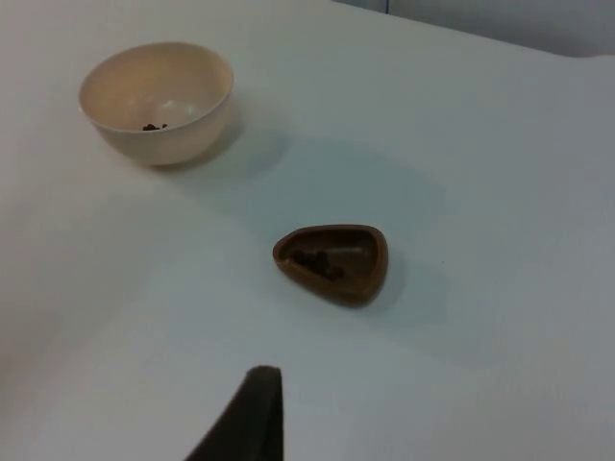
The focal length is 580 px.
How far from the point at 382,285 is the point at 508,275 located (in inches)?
4.04

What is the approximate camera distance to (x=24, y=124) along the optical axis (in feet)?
2.092

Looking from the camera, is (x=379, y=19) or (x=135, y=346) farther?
(x=379, y=19)

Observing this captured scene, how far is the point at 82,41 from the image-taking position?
2.445 ft

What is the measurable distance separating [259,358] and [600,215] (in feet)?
1.058

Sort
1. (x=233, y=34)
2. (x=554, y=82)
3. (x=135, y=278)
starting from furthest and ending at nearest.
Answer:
(x=233, y=34)
(x=554, y=82)
(x=135, y=278)

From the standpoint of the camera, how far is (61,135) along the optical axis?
62.2 centimetres

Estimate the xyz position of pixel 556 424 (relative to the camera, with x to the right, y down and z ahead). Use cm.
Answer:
(16.7, 11.9, 39.5)

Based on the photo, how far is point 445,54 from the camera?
69.8 centimetres

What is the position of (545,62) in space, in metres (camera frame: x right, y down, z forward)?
(0.274, -0.212, 0.678)

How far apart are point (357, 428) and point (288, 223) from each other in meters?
0.201

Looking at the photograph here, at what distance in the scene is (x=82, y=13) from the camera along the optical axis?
791 millimetres

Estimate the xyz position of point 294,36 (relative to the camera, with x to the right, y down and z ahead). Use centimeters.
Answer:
(-1.5, -26.3, 73.6)

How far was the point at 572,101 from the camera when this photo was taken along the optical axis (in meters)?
0.629

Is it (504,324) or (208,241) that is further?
(208,241)

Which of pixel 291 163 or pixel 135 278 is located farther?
pixel 291 163

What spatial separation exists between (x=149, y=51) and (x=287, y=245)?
273 mm

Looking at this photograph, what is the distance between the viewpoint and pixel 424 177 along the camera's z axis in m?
0.560

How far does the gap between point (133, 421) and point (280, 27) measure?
536 millimetres

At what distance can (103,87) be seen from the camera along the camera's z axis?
0.584 meters

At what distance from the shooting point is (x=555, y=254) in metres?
0.491

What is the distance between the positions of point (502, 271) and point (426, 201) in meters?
0.098

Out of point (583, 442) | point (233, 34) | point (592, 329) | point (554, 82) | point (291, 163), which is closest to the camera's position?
point (583, 442)
